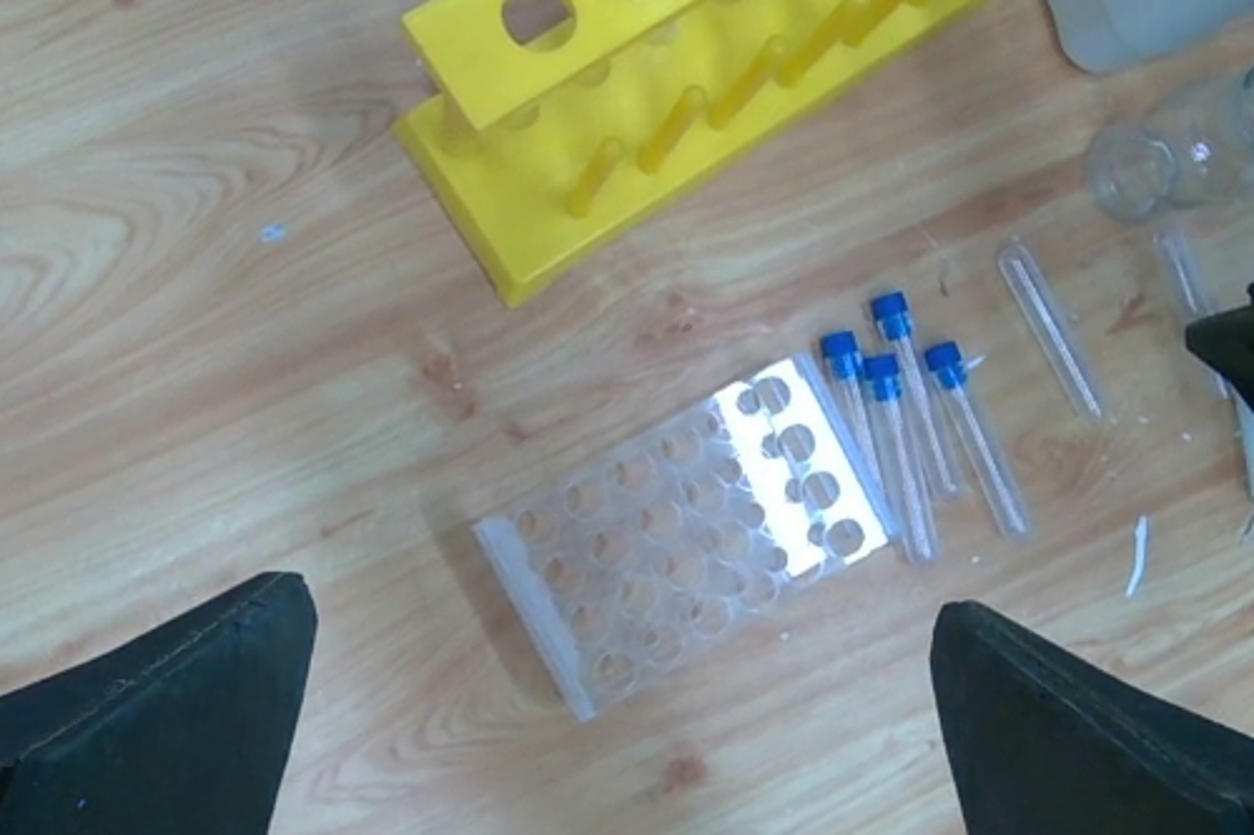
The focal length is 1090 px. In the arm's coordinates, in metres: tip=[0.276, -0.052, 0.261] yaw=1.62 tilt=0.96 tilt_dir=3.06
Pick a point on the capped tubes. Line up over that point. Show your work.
Capped tubes: pixel (906, 460)
Where the gripper would land: (507, 572)
Error right in the image ≈ 0.155 m
Error up in the image ≈ 0.044 m
Image right, in the arm's axes = (cos(yaw), sin(yaw)) = (cos(1.62), sin(1.62)) = (-0.049, 0.999)
Image up, in the arm's axes = (-sin(yaw), cos(yaw)) = (-0.999, -0.049)
Move = error right × image right + error up × image up = 0.155 × (-0.049, 0.999) + 0.044 × (-0.999, -0.049) = (-0.052, 0.153) m
Target = tip + move = (0.276, -0.052) + (-0.052, 0.153) = (0.224, 0.101) m
Distance to move = √((-0.052)² + 0.153²) = 0.162 m
Lined up before the move (within 0.02 m)? 0.162 ≥ 0.02, so no
